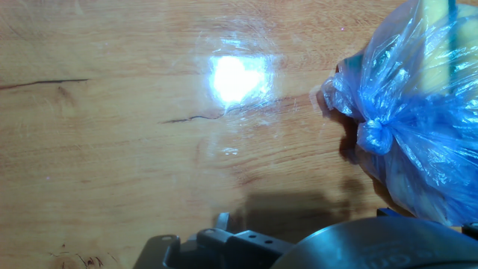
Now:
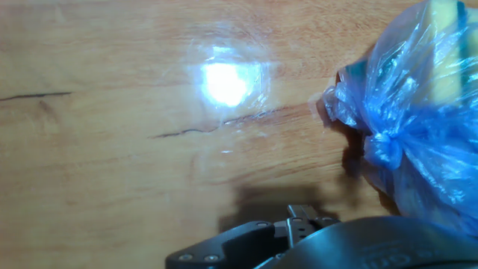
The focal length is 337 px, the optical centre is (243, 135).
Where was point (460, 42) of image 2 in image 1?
[449, 35]
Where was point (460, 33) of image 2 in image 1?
[449, 26]
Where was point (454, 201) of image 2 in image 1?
[438, 183]
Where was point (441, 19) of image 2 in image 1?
[432, 13]
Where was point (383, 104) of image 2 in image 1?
[377, 94]
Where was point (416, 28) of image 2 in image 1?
[409, 22]
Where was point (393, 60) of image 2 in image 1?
[386, 52]
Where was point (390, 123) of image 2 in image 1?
[383, 111]
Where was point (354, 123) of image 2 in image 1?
[350, 112]
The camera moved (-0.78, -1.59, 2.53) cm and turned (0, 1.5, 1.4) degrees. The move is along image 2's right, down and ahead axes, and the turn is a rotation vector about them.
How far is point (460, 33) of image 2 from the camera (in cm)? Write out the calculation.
Same point in image 1: (449, 26)
Lens distortion: small
With the camera's turn undone = (449, 26) rotated by (0, -1.5, -1.4) degrees = (434, 23)
Shift in x = 434 - 460 = -26 px
Pixels from centre = 434 - 243 = 191 px
Depth = (focal length · move right - pixels from centre · move ahead) / shift = (337 · (-0.78) - 191 · 2.53) / (-26) = (-262.86 - 483.23) / (-26) = -746.09 / (-26) = 28.7 cm
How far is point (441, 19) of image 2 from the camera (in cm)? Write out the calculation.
Same point in image 1: (432, 13)
Lens distortion: small
With the camera's turn undone = (432, 13) rotated by (0, -1.5, -1.4) degrees = (418, 10)
Shift in x = 418 - 441 = -23 px
Pixels from centre = 418 - 243 = 175 px
Depth = (focal length · move right - pixels from centre · move ahead) / shift = (337 · (-0.78) - 175 · 2.53) / (-23) = (-262.86 - 442.75) / (-23) = -705.61 / (-23) = 30.7 cm
